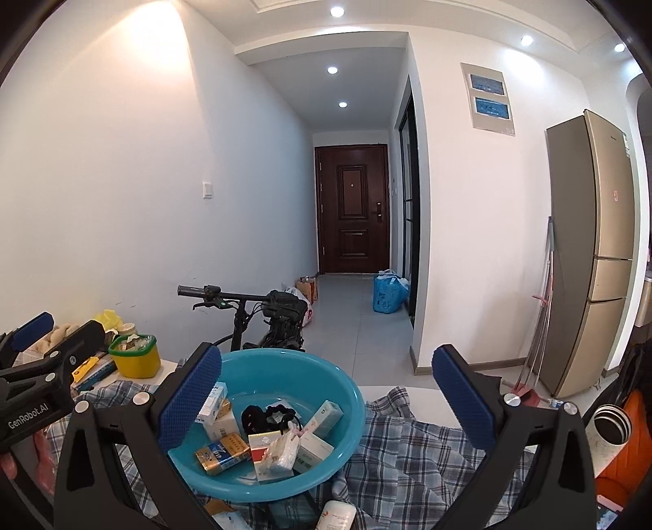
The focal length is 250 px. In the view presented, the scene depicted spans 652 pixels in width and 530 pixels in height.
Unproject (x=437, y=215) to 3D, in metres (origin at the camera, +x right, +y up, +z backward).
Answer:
(0.657, 0.333, -1.327)

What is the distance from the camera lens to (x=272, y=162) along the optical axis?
7.182 ft

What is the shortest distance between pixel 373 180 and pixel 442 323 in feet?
9.767

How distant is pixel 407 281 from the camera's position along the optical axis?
2.733m

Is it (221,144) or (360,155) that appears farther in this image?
(360,155)

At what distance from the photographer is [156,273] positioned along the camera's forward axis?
3.079ft

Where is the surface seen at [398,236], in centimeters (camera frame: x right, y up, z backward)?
(100.2, 49.3, -329.5)

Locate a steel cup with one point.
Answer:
(611, 424)

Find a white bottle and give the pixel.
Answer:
[338,514]

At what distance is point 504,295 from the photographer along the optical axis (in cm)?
135.3

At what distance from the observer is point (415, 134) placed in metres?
2.097

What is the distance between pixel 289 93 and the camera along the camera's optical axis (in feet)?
7.308

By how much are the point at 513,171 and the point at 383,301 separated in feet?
6.159

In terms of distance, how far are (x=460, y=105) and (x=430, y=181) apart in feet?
1.871

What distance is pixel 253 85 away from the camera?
5.312 ft

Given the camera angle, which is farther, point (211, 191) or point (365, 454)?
point (211, 191)

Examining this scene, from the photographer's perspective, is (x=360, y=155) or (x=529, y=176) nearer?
(x=529, y=176)

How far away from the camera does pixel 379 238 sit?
4.068 meters

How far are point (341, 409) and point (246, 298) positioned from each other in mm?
627
